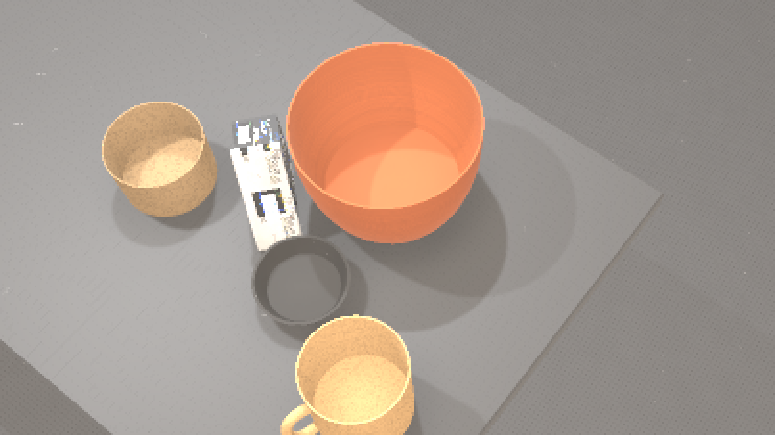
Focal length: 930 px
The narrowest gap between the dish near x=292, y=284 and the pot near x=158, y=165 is 10.5 cm.
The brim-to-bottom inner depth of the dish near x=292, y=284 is 2.0 cm.
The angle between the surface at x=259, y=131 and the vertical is 90 degrees.
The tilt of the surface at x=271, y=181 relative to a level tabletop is 66 degrees.
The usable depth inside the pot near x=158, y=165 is 5.9 cm.
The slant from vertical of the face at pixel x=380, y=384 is 90 degrees.
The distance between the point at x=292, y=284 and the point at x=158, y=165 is 21.1 cm.
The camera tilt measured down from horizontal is 62 degrees.
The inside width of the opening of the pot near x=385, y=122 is 18.8 cm.
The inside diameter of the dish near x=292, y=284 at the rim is 9.3 cm.
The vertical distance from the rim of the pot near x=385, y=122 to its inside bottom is 11.6 cm.
